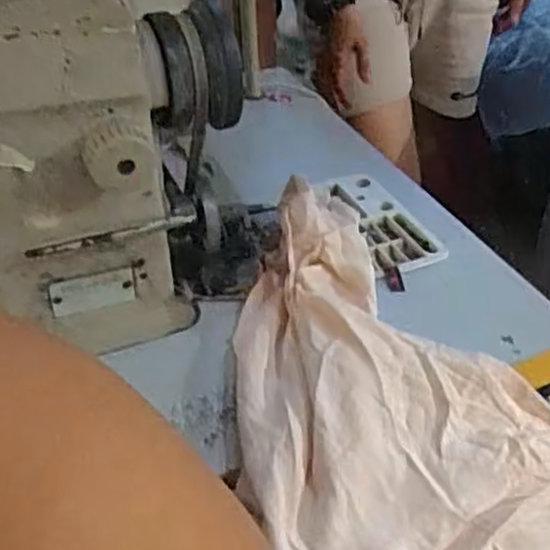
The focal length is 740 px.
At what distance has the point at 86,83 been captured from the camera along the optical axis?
0.45m

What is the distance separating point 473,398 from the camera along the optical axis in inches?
18.95

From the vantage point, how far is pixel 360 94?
1236 mm

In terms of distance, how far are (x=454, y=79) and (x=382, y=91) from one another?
0.816ft

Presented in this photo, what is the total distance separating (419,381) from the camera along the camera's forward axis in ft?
1.57

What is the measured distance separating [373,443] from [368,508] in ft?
0.12

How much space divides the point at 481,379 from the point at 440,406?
0.123 feet

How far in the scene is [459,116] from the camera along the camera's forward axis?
1.48m

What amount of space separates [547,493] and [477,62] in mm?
1097

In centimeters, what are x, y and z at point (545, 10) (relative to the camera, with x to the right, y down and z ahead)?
(68.2, -66.7, 177.3)

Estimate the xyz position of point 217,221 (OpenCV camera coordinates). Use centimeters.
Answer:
(-4.2, -4.1, 56.0)

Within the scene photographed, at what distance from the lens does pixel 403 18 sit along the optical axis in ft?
4.18

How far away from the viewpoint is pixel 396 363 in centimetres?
48.0

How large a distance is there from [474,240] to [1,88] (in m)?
0.40

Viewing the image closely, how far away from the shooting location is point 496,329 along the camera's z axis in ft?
1.76

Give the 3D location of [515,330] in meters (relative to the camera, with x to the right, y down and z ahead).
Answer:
(0.176, 0.040, 0.533)

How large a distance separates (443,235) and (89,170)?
12.53 inches

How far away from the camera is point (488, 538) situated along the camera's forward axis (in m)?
0.42
